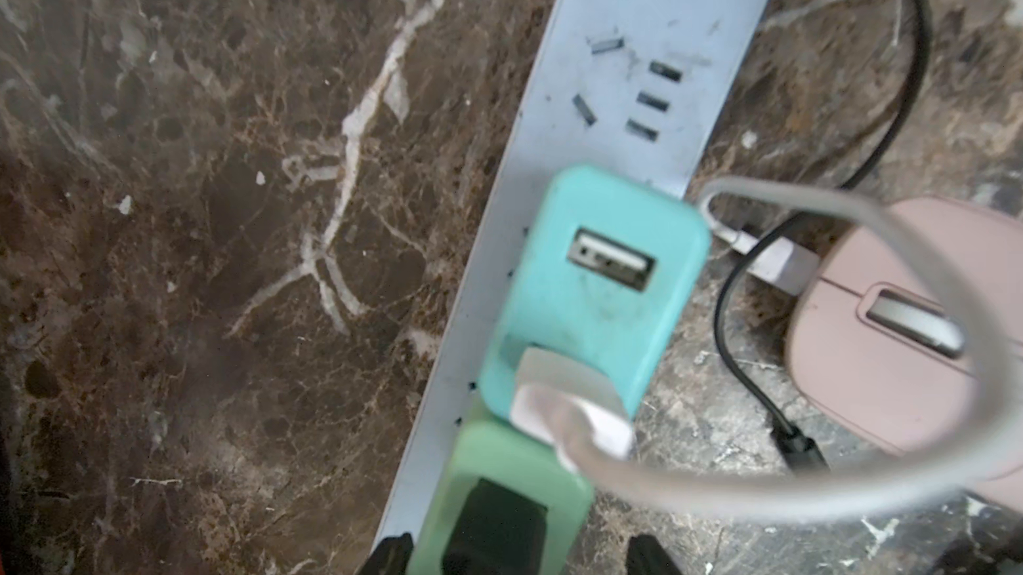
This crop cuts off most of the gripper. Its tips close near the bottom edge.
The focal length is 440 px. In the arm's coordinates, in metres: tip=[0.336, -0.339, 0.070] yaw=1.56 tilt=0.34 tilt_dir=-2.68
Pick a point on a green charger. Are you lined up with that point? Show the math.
Green charger: pixel (564, 519)
Going straight down, the gripper lands at: (518, 557)
Gap right in the image ≈ 0.011 m
Gap up in the image ≈ 0.022 m
Image right, in the arm's axes = (cos(yaw), sin(yaw)) = (cos(1.56), sin(1.56)) = (0.011, 1.000)
Image up, in the arm's axes = (-sin(yaw), cos(yaw)) = (-1.000, 0.011)
Move = gap right × image right + gap up × image up = 0.011 × (0.011, 1.000) + 0.022 × (-1.000, 0.011) = (-0.022, 0.011) m
Target = tip + move = (0.336, -0.339) + (-0.022, 0.011) = (0.314, -0.328) m
Distance to move = √((-0.022)² + 0.011²) = 0.025 m
Lined up (within 0.02 m)? 0.025 ≥ 0.02, so no
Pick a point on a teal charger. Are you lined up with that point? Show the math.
Teal charger: pixel (597, 297)
Going straight down, the gripper lands at: (518, 557)
Gap right in the image ≈ 0.015 m
Gap up in the image ≈ 0.056 m
Image right, in the arm's axes = (cos(yaw), sin(yaw)) = (cos(1.56), sin(1.56)) = (0.011, 1.000)
Image up, in the arm's axes = (-sin(yaw), cos(yaw)) = (-1.000, 0.011)
Move = gap right × image right + gap up × image up = 0.015 × (0.011, 1.000) + 0.056 × (-1.000, 0.011) = (-0.056, 0.016) m
Target = tip + move = (0.336, -0.339) + (-0.056, 0.016) = (0.280, -0.323) m
Distance to move = √((-0.056)² + 0.016²) = 0.058 m
Lined up (within 0.02 m)? 0.058 ≥ 0.02, so no
